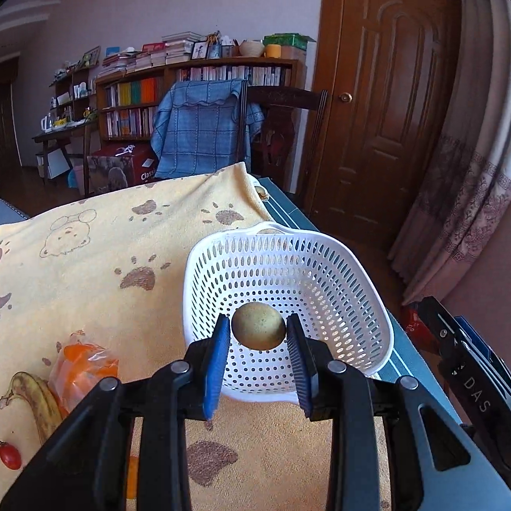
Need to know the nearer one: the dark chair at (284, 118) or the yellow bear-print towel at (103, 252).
The yellow bear-print towel.

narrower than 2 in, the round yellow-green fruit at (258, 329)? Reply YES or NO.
YES.

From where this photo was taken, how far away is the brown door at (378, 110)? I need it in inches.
41.5 in.

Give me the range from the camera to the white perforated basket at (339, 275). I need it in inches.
9.7 in.

